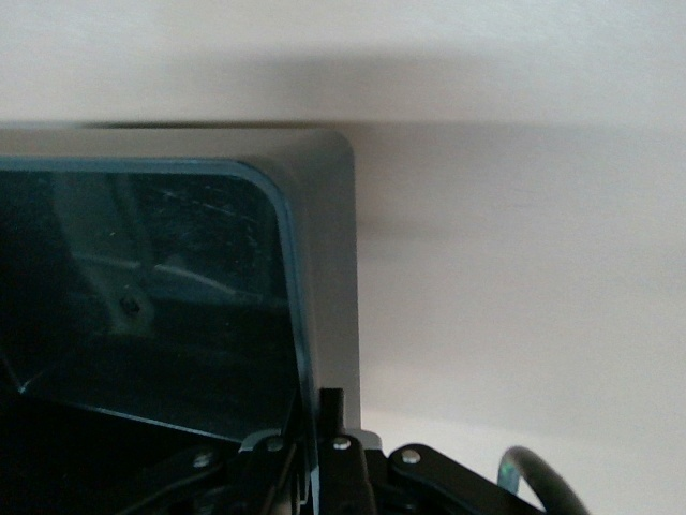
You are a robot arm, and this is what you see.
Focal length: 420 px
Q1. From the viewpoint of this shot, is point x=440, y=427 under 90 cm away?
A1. yes

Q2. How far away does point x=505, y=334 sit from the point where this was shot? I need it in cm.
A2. 31.2 cm

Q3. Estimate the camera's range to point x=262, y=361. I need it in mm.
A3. 266 mm

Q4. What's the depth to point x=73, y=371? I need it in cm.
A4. 29.1 cm

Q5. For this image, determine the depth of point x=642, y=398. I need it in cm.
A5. 31.1 cm

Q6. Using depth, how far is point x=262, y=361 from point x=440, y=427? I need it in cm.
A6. 19.1 cm

